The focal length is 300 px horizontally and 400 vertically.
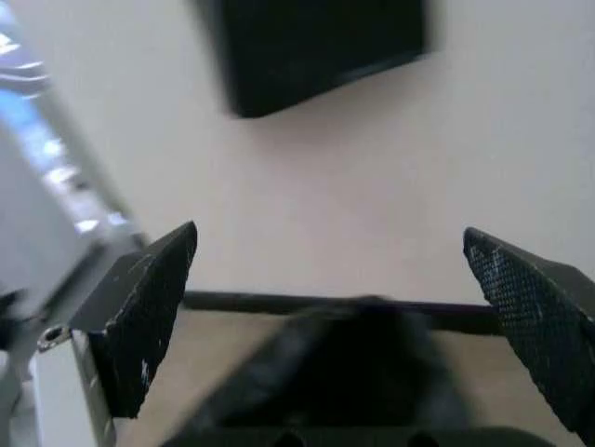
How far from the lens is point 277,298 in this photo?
28.33 inches

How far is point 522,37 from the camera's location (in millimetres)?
307

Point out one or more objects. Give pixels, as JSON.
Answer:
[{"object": "bag", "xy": [363, 382]}]

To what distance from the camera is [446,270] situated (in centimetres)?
50.0

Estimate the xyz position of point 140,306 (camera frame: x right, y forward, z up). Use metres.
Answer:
(-0.039, 0.078, -0.016)

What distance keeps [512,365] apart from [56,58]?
91.9 centimetres

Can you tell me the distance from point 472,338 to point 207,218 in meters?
0.553

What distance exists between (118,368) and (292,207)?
1.608ft

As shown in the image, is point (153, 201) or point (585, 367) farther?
point (153, 201)

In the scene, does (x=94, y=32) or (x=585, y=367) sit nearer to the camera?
(x=585, y=367)

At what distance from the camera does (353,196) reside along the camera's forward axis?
49.3cm

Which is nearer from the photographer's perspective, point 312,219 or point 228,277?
point 312,219

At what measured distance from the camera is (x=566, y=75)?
31.0cm

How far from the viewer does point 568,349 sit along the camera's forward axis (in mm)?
73

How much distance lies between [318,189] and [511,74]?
0.928 ft

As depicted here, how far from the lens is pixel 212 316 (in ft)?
2.714

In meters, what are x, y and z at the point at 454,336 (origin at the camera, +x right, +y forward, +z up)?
(0.302, 0.553, -0.157)

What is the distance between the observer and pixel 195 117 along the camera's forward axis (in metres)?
0.526
